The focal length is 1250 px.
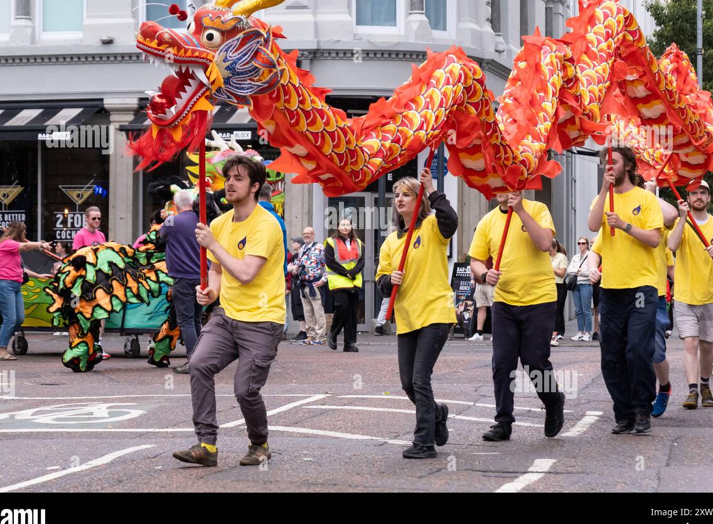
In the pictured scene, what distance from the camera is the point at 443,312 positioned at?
8.00 meters

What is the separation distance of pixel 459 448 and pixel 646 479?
159 centimetres

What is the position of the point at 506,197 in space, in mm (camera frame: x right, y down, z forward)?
(1044, -451, 8682)

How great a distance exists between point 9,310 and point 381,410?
7.13 meters

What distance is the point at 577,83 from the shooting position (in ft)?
30.9

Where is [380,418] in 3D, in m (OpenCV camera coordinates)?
(0.19, 1.24, 9.93)

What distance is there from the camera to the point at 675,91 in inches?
428

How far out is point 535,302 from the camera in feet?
28.3

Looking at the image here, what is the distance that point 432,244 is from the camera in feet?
26.5

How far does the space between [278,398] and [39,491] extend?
4.73 m

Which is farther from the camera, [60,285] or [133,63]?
[133,63]

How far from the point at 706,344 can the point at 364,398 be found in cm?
309

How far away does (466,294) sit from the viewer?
71.9ft

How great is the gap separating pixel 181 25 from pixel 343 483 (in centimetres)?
1637

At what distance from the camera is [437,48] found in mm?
22816

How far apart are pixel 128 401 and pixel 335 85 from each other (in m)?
12.2

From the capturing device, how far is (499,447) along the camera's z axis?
8474 mm

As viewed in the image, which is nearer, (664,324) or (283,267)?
(283,267)

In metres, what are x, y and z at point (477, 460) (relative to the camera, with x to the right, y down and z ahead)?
(0.77, 1.26, 7.87)

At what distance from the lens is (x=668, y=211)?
1021 centimetres
